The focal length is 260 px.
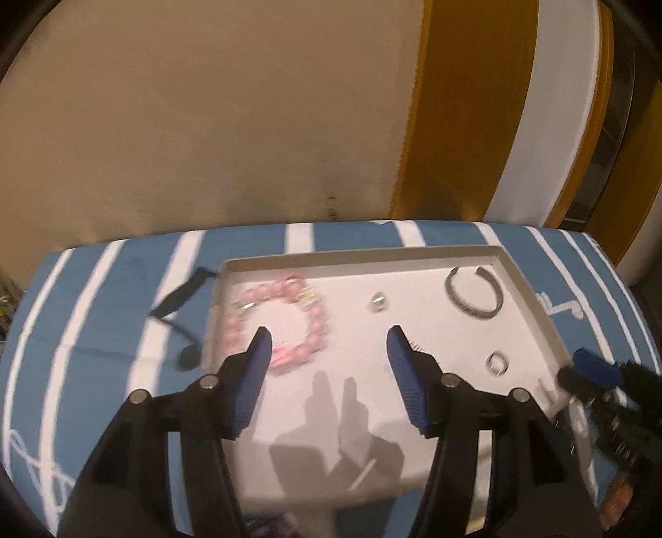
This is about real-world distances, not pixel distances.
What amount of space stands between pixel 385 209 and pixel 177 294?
0.935 ft

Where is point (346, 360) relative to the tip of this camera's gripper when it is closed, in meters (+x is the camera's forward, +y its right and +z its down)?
(0.052, 0.013, 0.033)

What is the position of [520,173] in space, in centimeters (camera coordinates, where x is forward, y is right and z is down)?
(30.1, 30.7, -15.6)

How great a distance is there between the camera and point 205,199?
300 millimetres

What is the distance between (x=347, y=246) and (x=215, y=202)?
18.7cm

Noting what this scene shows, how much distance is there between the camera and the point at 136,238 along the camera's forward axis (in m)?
0.271

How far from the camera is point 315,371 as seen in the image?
0.575ft

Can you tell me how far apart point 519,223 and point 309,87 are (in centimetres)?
43.4

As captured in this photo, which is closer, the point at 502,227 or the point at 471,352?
the point at 471,352

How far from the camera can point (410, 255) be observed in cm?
24.0

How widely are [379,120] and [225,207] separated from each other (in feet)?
0.738

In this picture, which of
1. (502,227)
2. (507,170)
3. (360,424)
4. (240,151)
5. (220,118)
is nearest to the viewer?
(360,424)

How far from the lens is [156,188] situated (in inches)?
10.68

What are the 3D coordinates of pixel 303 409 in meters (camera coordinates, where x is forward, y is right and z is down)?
(0.155, -0.018, 0.096)

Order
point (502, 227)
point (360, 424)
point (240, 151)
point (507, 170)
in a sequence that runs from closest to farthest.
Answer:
point (360, 424) → point (240, 151) → point (507, 170) → point (502, 227)

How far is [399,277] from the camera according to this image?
0.797 ft

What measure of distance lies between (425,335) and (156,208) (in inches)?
14.58

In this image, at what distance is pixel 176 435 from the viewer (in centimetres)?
12.8

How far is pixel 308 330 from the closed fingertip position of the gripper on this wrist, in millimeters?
71

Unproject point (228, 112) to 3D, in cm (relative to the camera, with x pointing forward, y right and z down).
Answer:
(22.4, -11.2, -17.4)

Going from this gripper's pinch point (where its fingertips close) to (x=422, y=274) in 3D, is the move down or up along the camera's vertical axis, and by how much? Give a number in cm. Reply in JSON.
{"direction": "up", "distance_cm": 3.1}

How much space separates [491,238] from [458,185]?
90 millimetres

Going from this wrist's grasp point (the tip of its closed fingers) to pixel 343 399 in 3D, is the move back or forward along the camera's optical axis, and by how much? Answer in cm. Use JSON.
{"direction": "forward", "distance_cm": 3.1}

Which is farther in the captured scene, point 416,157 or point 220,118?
point 416,157

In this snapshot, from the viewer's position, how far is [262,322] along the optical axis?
0.201m

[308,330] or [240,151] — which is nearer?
[308,330]

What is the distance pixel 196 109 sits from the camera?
0.697 ft
